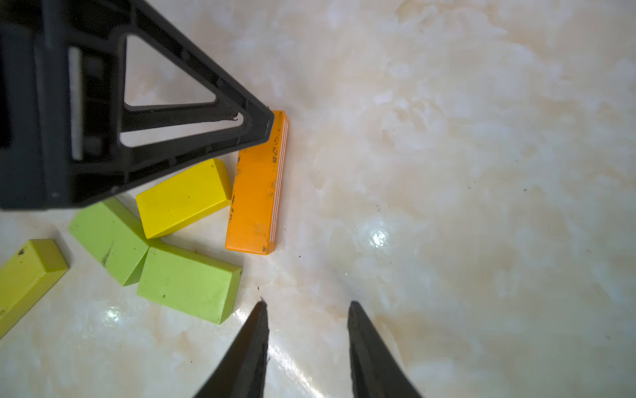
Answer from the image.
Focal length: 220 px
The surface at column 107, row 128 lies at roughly 3.0 in from the camera.
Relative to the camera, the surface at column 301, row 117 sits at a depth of 6.4 in.
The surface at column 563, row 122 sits 5.6 in from the camera.
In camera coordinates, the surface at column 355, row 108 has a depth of 6.3 in.
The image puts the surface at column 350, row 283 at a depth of 5.6 in.
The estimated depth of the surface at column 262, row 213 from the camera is 5.5 in.
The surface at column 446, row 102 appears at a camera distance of 6.0 in.
